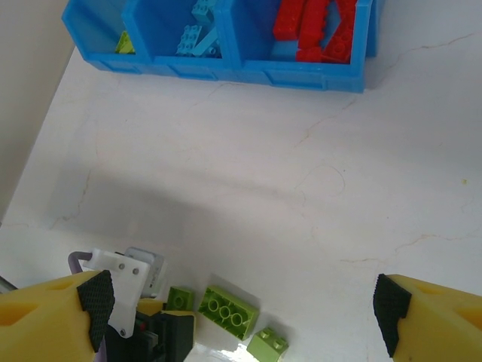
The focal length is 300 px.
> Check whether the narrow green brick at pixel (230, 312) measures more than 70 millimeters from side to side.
no
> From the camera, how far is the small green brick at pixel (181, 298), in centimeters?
I'd say 36 centimeters.
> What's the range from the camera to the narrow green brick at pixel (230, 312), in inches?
The narrow green brick at pixel (230, 312) sits about 13 inches away.
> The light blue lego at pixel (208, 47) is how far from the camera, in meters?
About 0.42 meters from the camera.
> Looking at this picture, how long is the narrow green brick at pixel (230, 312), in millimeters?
That's around 66 millimeters.
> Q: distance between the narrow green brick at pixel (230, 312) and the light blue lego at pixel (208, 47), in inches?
roughly 14 inches
